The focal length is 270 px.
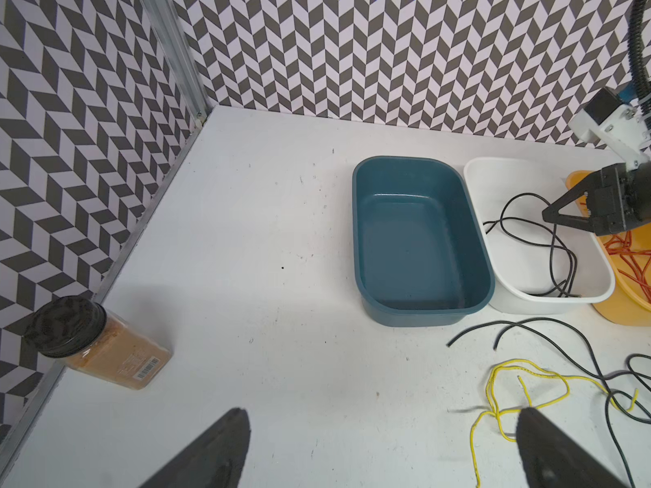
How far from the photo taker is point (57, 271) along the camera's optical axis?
1.301 ft

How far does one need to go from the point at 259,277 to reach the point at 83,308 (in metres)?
0.168

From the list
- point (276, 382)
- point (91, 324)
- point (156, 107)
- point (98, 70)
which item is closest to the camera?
point (91, 324)

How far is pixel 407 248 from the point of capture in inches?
15.57

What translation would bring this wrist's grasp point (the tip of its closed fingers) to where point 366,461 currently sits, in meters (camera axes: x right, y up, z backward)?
(0.025, -0.144, -0.164)

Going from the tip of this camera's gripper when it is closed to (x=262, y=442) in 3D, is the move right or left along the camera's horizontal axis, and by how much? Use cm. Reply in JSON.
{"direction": "left", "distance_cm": 7.6}

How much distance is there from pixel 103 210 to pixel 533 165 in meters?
0.661

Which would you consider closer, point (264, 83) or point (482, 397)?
point (482, 397)

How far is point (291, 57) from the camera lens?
0.553 m

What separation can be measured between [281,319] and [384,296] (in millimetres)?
134

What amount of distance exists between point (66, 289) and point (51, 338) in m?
0.200

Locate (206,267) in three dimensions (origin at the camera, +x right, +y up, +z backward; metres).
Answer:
(-0.153, -0.033, -0.398)

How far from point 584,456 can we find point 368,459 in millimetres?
253

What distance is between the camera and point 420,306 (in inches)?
13.48

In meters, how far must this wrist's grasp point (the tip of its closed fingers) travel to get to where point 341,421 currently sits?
0.222

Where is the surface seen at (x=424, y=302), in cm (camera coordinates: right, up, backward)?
(13.6, -7.5, -34.5)

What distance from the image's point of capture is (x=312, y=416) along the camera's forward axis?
11.08 inches

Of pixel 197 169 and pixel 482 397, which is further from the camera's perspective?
pixel 197 169

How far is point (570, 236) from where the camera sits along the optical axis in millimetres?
342

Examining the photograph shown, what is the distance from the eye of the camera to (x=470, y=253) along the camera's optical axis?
33.4 centimetres

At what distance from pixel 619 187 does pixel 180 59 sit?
0.698m

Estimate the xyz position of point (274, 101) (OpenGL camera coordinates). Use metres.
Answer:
(-0.095, 0.273, -0.615)

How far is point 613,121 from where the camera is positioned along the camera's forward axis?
0.804ft

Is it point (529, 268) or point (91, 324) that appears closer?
point (91, 324)

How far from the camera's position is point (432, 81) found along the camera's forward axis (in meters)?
0.532

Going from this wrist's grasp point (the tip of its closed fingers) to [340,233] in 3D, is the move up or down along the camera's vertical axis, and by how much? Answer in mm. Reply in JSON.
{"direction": "up", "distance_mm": 71}

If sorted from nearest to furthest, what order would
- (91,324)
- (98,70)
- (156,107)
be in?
(91,324)
(98,70)
(156,107)
